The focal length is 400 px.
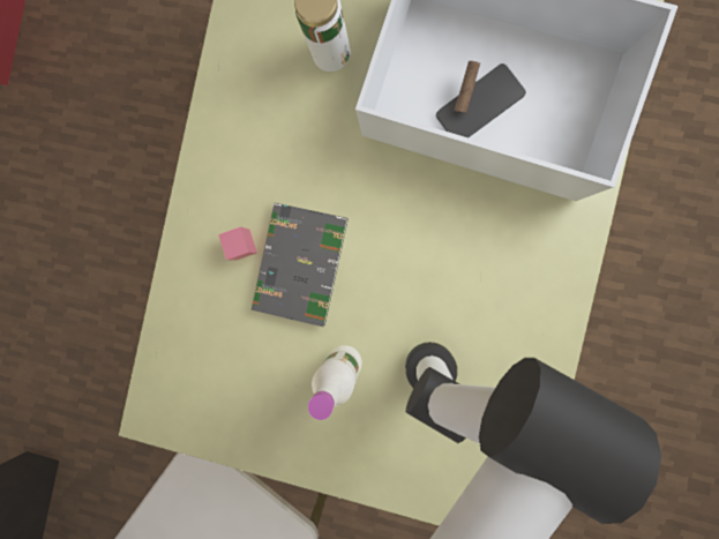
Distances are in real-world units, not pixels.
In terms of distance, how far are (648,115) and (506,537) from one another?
1.650 metres

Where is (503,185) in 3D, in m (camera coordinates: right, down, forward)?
(0.246, -0.144, 0.687)

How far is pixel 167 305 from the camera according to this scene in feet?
2.438

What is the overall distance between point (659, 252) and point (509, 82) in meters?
1.108

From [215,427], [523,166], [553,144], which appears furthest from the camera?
[215,427]

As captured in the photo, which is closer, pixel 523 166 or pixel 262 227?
pixel 523 166

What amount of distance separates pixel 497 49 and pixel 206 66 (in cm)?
51.9

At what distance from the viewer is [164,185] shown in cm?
156.9

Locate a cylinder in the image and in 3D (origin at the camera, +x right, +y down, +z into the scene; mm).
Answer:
(467,85), at (175, -297, 649)

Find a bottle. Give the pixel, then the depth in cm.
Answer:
(334,381), 54.0 cm

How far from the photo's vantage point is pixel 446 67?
27.25 inches

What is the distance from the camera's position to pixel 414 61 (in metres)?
0.697

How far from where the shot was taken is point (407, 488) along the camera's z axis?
27.74 inches

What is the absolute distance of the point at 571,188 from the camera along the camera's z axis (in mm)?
620

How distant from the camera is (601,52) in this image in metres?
0.669

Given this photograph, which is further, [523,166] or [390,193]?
[390,193]

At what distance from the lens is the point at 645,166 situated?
140.7 centimetres

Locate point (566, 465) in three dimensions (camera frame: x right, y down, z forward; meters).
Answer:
(0.107, 0.102, 0.210)

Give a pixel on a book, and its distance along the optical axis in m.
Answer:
(299, 264), 0.702 m

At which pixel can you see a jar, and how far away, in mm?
(323, 28), 584 mm

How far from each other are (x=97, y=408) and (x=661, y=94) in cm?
239.8
